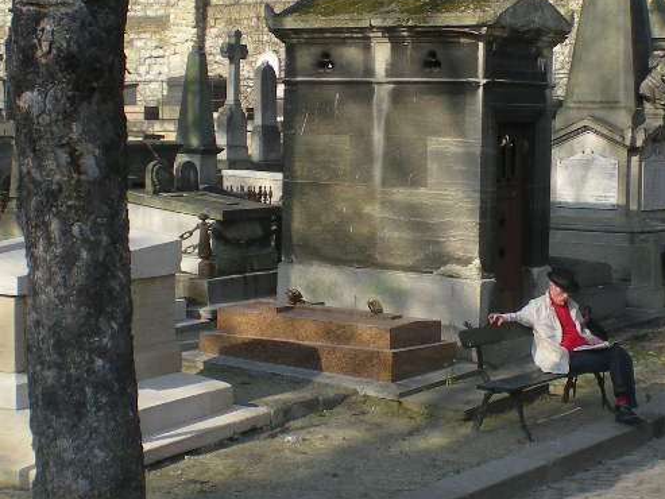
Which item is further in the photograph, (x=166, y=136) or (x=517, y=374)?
(x=166, y=136)

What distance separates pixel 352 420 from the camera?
8.92 metres

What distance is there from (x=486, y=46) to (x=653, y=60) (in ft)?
30.3

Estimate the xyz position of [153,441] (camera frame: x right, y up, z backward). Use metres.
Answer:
(-1.00, -1.08, -7.86)

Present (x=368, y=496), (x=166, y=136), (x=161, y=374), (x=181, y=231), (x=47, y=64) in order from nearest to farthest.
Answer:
(x=47, y=64) → (x=368, y=496) → (x=161, y=374) → (x=181, y=231) → (x=166, y=136)

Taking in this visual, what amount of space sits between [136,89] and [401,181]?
914 inches

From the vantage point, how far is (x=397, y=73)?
1060cm

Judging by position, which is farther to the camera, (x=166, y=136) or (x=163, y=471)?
(x=166, y=136)

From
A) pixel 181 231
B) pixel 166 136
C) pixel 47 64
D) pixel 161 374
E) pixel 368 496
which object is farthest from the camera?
pixel 166 136

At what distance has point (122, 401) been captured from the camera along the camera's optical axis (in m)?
6.10

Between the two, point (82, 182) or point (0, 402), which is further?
point (0, 402)

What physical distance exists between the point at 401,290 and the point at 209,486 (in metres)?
3.64

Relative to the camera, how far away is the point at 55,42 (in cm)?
588

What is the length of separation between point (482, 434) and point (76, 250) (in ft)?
11.7

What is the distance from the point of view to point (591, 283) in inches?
506

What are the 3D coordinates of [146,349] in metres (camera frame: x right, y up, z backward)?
(-1.13, -0.61, -8.51)

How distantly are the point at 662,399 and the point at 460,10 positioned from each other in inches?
129

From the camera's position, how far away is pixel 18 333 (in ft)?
25.5

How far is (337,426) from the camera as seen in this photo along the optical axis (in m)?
8.73

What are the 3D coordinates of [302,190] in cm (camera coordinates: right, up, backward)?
(-24, 47, -1110)

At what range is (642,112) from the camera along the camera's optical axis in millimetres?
14673

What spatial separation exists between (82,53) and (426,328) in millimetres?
4546

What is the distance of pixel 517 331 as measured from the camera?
990 centimetres
